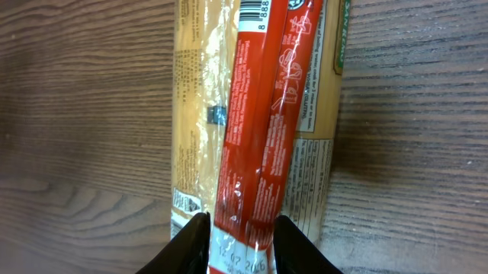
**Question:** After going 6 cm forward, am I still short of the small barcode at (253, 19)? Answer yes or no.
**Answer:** no

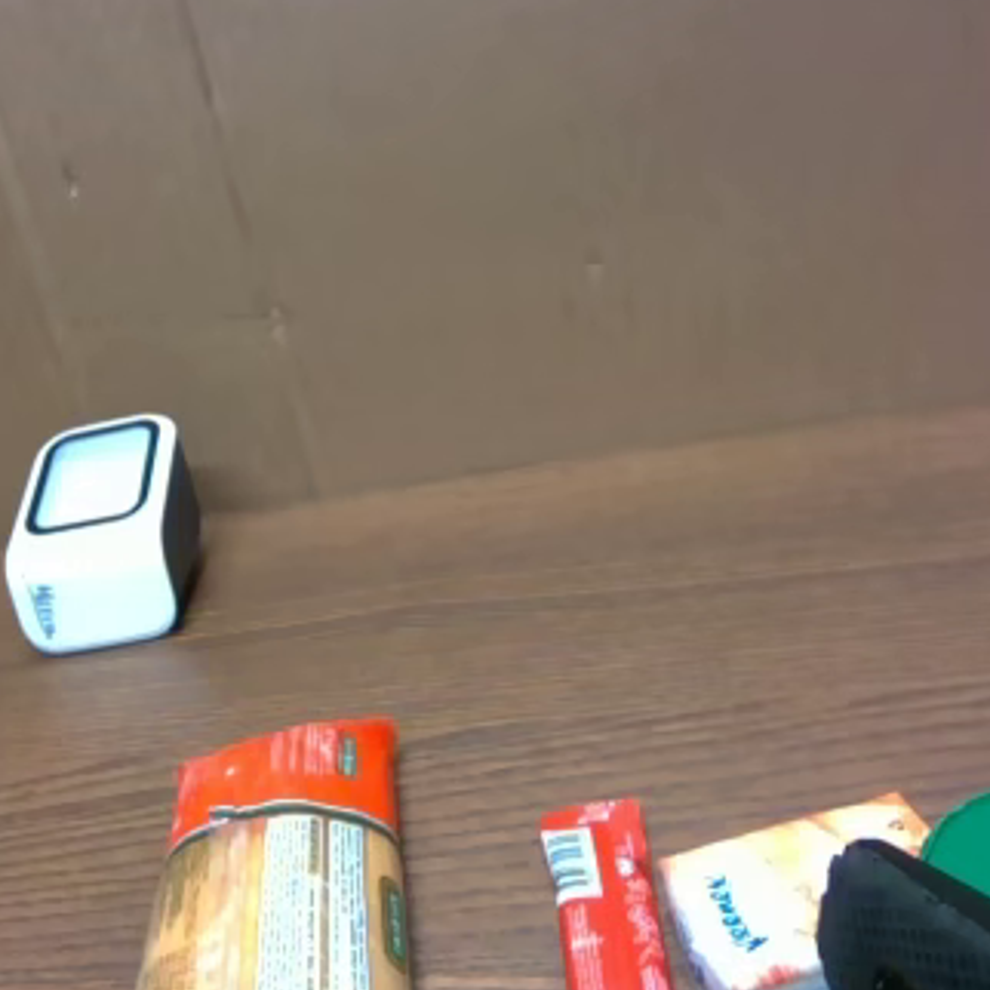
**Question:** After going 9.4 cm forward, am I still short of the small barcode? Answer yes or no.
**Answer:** yes

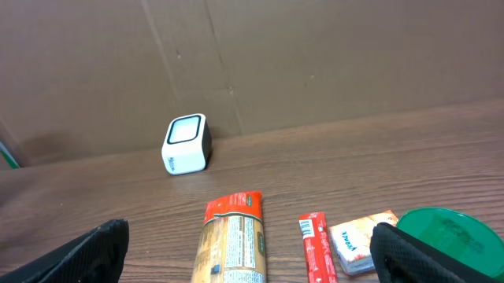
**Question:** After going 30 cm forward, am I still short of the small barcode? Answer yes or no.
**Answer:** no

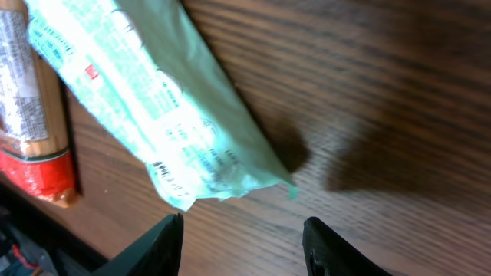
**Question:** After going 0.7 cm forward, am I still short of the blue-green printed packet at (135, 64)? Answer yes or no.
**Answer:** yes

